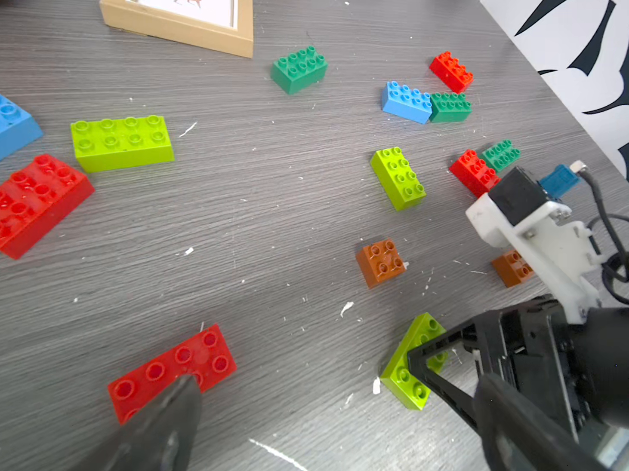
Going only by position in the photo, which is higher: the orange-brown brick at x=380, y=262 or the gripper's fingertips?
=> the orange-brown brick at x=380, y=262
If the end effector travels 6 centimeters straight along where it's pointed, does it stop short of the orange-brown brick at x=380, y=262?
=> yes
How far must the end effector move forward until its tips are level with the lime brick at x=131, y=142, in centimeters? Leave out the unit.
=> 17.0
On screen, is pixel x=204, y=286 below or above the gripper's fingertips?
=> above
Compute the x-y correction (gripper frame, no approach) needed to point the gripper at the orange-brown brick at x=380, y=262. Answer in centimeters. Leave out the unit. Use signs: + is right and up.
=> (4.3, -5.2)
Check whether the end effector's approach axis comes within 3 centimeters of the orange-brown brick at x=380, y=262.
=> no
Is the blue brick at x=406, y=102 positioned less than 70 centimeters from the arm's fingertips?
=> yes
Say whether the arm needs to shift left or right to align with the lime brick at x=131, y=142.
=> left
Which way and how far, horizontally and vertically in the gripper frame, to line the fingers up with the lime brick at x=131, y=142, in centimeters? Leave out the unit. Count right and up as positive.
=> (-15.8, 4.3)
